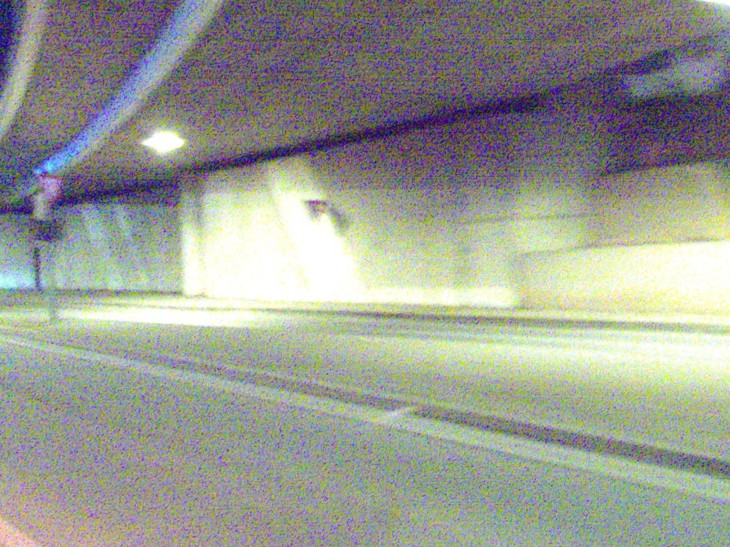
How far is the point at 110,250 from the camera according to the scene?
3588 centimetres

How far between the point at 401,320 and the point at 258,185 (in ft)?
31.2

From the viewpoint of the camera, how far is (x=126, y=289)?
35098 mm

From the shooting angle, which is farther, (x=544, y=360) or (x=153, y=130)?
(x=153, y=130)

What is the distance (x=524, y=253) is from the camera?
1748cm

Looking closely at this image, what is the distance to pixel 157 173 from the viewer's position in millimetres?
29475

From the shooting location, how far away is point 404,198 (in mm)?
20314

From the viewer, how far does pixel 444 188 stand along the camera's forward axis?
62.9 feet

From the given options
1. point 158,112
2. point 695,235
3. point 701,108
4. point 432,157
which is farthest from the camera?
point 432,157

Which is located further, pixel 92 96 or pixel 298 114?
pixel 92 96

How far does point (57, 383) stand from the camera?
399 inches

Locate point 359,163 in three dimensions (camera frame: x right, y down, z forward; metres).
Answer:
(-0.09, -3.13, 21.62)

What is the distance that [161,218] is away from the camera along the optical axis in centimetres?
3285

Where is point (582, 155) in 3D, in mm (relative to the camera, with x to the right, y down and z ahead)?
(5310, -2797, 17244)

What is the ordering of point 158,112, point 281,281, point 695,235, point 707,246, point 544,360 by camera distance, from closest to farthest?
1. point 544,360
2. point 707,246
3. point 695,235
4. point 158,112
5. point 281,281

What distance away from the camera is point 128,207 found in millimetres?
34641

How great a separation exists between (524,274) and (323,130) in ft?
24.2

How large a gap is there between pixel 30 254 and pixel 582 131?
120 feet

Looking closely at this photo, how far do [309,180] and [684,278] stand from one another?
496 inches

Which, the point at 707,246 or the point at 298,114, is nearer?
the point at 707,246

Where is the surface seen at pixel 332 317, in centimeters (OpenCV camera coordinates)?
(-77, 111, 1956)

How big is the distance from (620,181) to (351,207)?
8.38m

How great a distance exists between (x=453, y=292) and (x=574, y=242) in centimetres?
354
